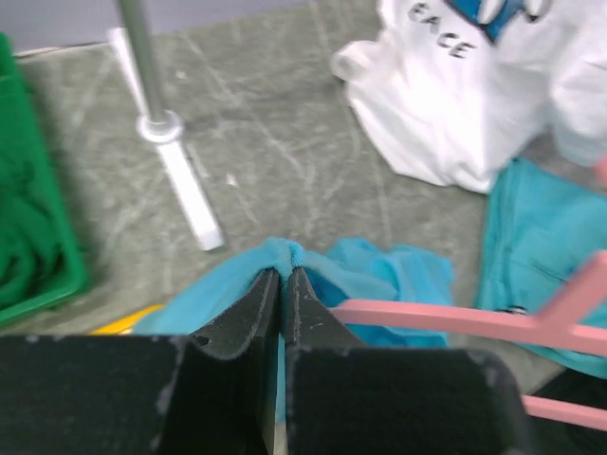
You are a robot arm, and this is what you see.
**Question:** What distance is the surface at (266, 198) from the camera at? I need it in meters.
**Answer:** Around 0.506 m

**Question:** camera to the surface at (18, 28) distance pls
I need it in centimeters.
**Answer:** Around 50.2 cm

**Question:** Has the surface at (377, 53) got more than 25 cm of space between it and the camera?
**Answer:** Yes

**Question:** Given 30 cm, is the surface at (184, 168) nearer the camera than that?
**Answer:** No

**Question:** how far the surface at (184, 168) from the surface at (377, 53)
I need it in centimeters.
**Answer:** Around 36.0 cm

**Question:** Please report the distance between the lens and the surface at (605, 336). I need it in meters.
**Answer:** Around 0.174 m

